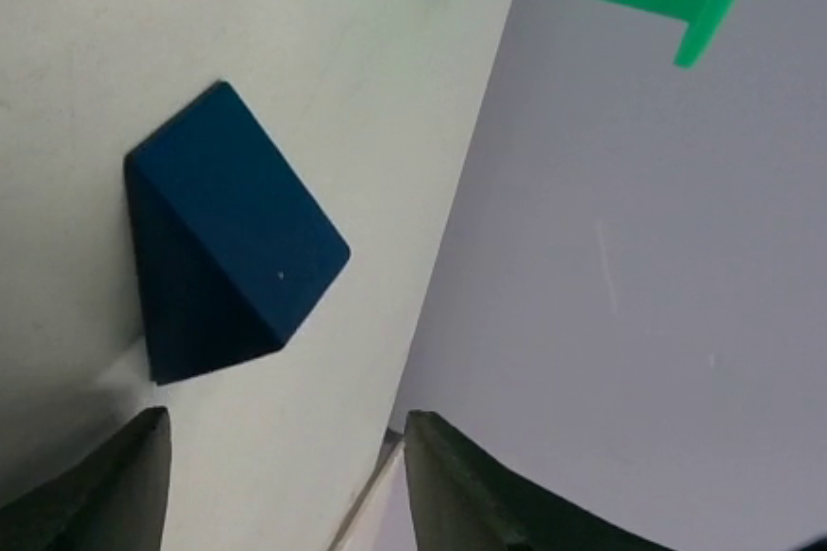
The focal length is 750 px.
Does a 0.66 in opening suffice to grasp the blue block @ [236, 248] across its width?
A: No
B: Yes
A
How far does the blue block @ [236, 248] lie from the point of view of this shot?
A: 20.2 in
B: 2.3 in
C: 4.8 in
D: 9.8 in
C
